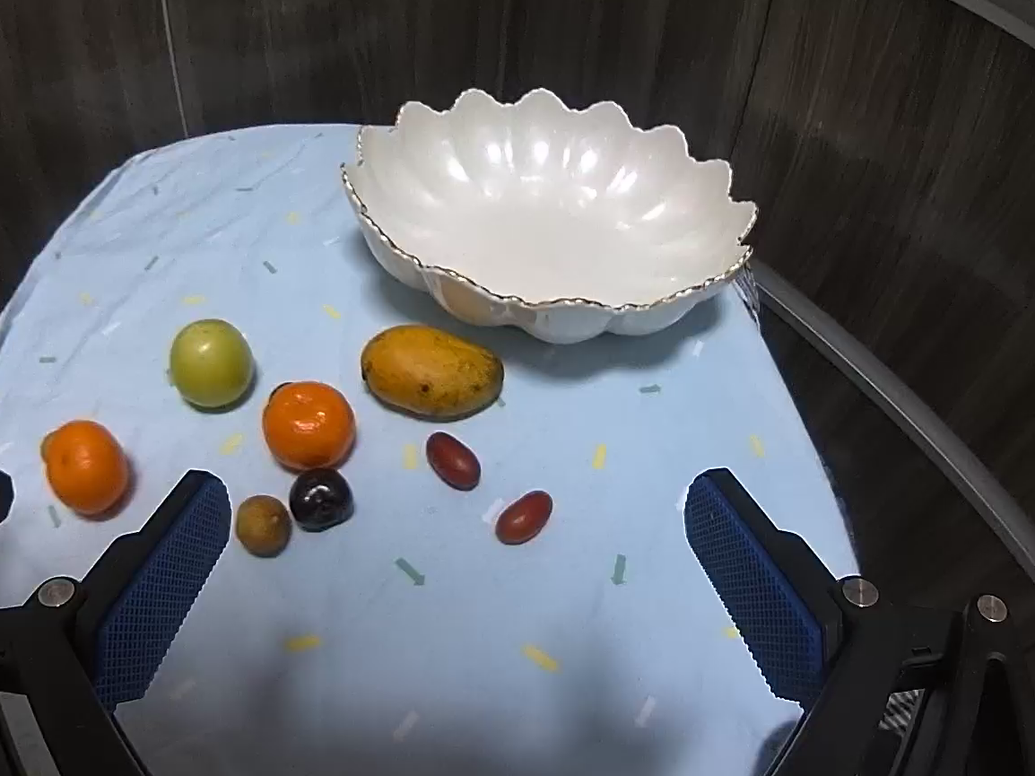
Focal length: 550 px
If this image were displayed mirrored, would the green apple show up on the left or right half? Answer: right
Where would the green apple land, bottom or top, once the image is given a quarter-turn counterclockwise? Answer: bottom
